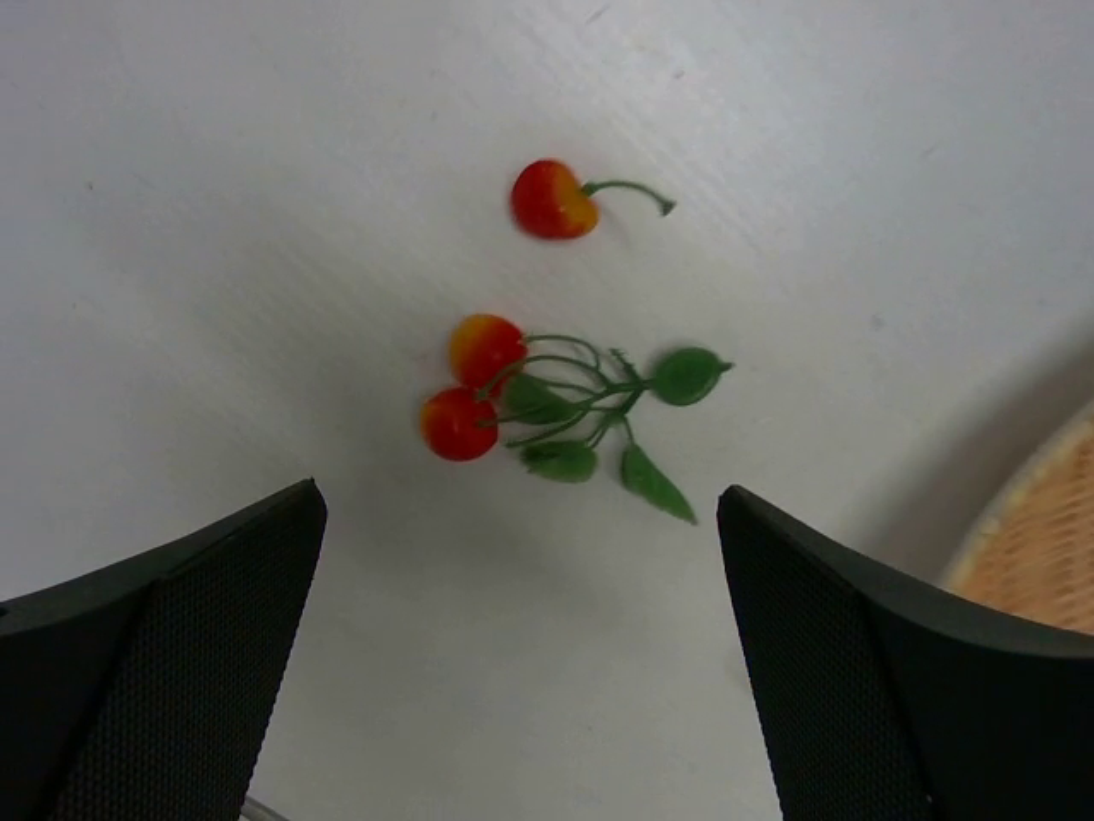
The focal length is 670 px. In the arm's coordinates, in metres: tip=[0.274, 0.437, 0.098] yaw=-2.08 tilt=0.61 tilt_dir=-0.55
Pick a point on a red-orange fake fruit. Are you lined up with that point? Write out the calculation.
Red-orange fake fruit: at (457, 423)
Going straight down, the gripper lands at: (522, 411)
Offset right in the picture: about -0.020 m
Offset up in the picture: about -0.002 m
Picture right, in the arm's axes = (cos(yaw), sin(yaw)) = (cos(-2.08), sin(-2.08)) = (-0.487, -0.873)
Picture up, in the arm's axes = (-sin(yaw), cos(yaw)) = (0.873, -0.487)
Move = offset right * picture right + offset up * picture up = -0.020 * (-0.487, -0.873) + (-0.002) * (0.873, -0.487) = (0.008, 0.018) m
Target = tip + move = (0.274, 0.437) + (0.008, 0.018) = (0.282, 0.455) m
Distance to move = sqrt(0.008^2 + 0.018^2) = 0.01970 m
Lined up (within 0.02 m)? 0.01970 < 0.02, so yes
